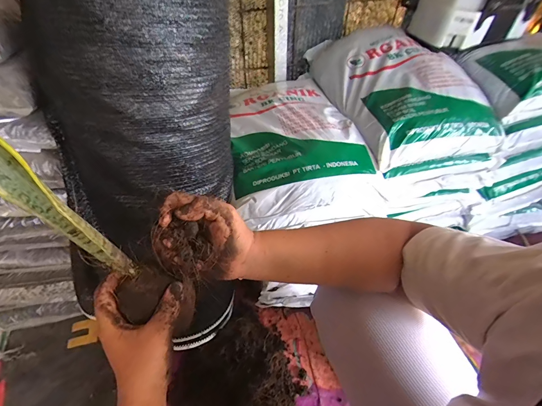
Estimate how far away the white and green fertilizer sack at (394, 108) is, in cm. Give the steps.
Edge pixels: (310, 63), (502, 142)
Actual span ≈ 49.0 cm
Span in pixels = √((502 - 310)² + (142 - 63)²) = 208 px
Focal length ≈ 310 px
Depth = focal length · actual span / span in pixels = 310 · 49.0 / 208 = 73.0 cm
